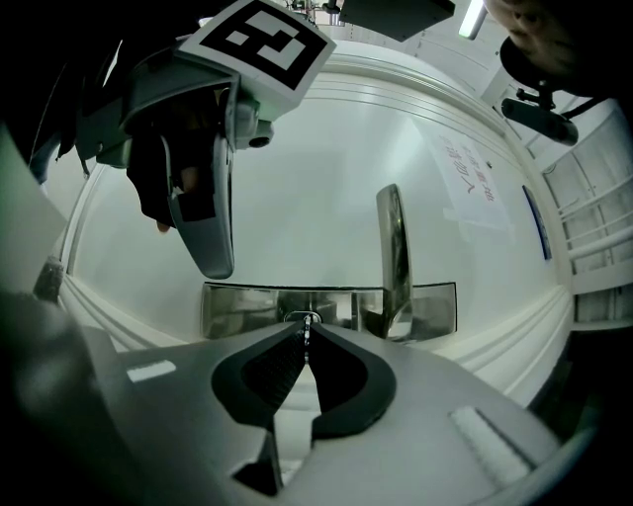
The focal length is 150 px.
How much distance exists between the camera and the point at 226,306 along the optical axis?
152 mm

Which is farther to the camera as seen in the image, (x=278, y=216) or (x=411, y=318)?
(x=278, y=216)

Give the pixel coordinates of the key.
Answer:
(308, 341)

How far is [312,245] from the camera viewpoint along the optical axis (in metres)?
0.181

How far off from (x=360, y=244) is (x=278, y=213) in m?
0.113

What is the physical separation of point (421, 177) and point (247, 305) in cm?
32.3

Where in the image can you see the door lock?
(302, 317)

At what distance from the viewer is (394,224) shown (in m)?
0.116

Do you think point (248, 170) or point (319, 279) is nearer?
point (319, 279)

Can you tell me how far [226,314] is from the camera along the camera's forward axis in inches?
5.90

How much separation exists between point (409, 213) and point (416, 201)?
0.099 ft

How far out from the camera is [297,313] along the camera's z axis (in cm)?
15.2

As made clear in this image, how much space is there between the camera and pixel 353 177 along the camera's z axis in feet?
0.672

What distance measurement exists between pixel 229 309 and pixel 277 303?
0.058 metres

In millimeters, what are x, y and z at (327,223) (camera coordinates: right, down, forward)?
(16, -32, 187)

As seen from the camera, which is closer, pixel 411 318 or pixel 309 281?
pixel 411 318

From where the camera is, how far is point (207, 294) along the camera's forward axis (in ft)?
0.511

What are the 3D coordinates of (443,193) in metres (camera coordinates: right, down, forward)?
(0.221, -0.097, 0.202)

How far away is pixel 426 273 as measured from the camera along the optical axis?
172 mm
